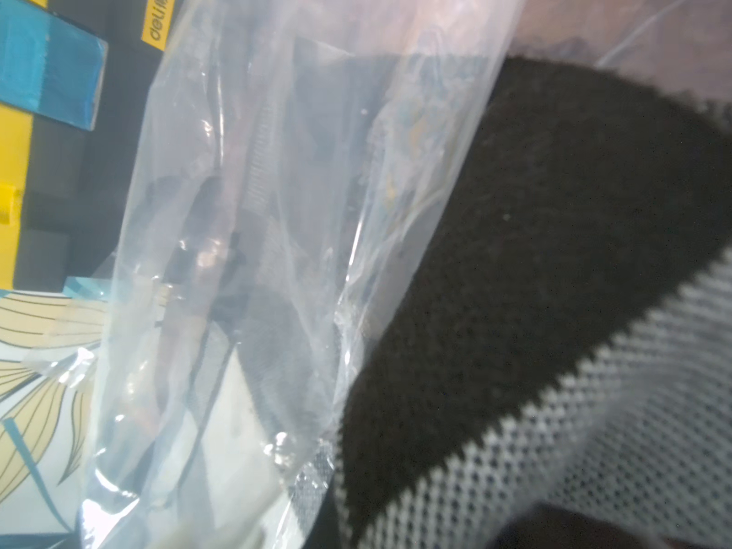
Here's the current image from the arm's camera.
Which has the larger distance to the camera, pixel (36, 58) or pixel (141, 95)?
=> Pixel (141, 95) is more distant.
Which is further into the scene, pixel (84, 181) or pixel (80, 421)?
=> Pixel (80, 421) is deeper.
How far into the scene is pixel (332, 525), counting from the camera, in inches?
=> 2.4 in or so.
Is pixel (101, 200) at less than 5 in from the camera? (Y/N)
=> N
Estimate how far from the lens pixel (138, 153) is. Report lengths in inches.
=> Close to 11.0 in.
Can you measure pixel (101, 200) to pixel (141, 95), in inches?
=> About 3.6 in, straight-line.
